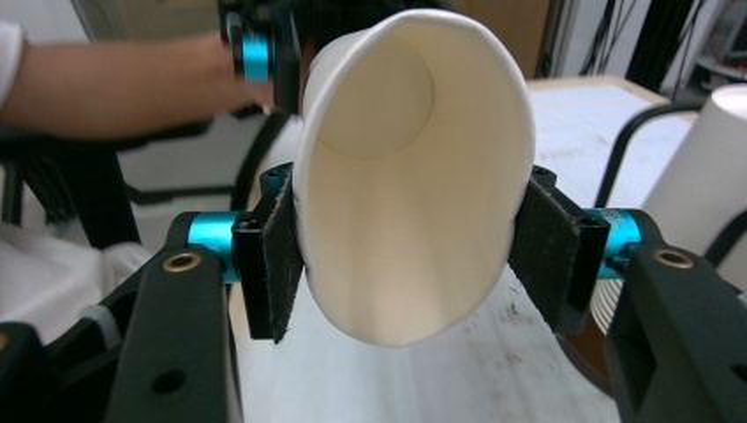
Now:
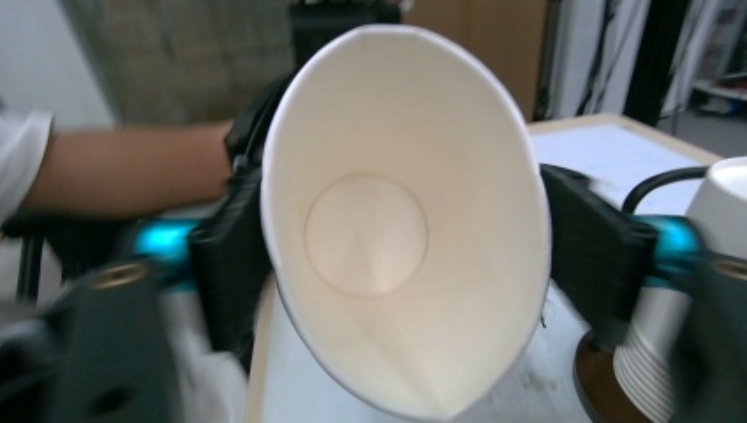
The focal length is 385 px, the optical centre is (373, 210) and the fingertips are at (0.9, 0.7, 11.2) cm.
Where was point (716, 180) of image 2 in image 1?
[716, 102]
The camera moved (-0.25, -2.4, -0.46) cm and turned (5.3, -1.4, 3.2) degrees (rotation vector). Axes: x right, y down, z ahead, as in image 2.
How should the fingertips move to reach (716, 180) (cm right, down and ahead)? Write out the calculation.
Same point in image 1: (716, 102)
Lens distortion: small
Corrected for the turn = (716, 102) rotated by (-5.3, 1.4, -3.2) degrees = (719, 119)
Parallax in y = 119 - 180 = -61 px
Pixels from centre = 119 - 210 = -91 px
Depth = (focal length × move down - pixels from centre × move ahead) / parallax = (385 × (-2.4) - (-91) × (-0.46)) / (-61) = (-924 - 41.86) / (-61) = -965.86 / (-61) = 15.8 cm
Right of the camera = (x - centre x) × depth / focal length = (716 - 373) × 15.8 / 385 = 14.1 cm
Down from the camera = (y - centre y) × depth / focal length = (180 - 210) × 15.8 / 385 = -1.2 cm
Offset = (right, down, depth) - fingertips = (14.1, -1.2, 15.8) - (0.9, 0.7, 11.2) = (13.2, -1.9, 4.6) cm
Between the fingers? no
